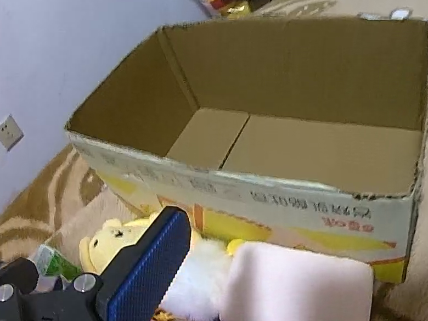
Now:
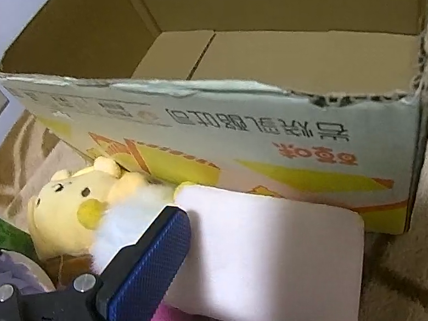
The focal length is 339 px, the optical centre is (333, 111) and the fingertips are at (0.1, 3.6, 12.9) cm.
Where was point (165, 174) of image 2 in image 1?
[217, 232]
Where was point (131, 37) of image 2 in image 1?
[175, 109]
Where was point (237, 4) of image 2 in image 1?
[270, 95]
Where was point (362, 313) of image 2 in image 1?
out of view
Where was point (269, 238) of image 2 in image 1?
[303, 280]
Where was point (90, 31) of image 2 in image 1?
[144, 104]
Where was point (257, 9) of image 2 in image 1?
[287, 101]
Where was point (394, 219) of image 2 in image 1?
[395, 269]
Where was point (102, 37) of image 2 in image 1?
[152, 109]
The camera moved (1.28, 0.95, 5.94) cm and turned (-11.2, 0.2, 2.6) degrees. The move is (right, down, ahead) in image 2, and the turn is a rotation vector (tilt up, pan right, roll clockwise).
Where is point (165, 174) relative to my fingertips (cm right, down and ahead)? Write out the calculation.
Same point in image 1: (217, 232)
Lens distortion: too large to triangulate
Estimated depth ≈ 16.1 cm
Right of the camera ≈ -8.9 cm
Down from the camera ≈ 3.3 cm
From the fingertips = (right, down, depth) - fingertips = (-8.9, 3.3, 16.1) - (0.1, 3.6, 12.9) = (-9.0, -0.3, 3.2) cm
Between the fingers? no
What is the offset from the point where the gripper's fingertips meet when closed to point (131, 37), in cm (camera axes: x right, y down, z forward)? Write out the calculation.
Same point in image 1: (175, 109)
Lens distortion: too large to triangulate
Estimated depth ≈ 25.2 cm
Right of the camera ≈ -17.6 cm
Down from the camera ≈ -6.5 cm
From the fingertips = (right, down, depth) - fingertips = (-17.6, -6.5, 25.2) - (0.1, 3.6, 12.9) = (-17.7, -10.1, 12.3) cm
Between the fingers? no
